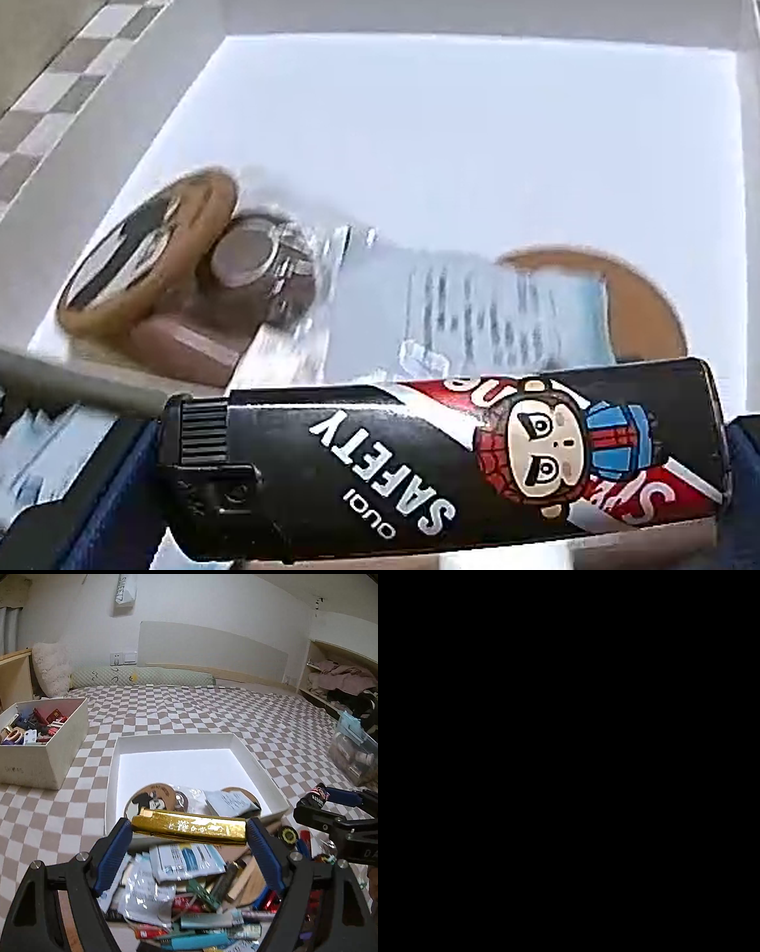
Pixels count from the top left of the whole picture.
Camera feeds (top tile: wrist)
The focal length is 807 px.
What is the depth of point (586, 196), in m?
0.350
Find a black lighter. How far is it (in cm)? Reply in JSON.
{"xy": [447, 477], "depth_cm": 10.3}
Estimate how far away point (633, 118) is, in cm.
38.1
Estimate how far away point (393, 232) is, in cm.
35.0
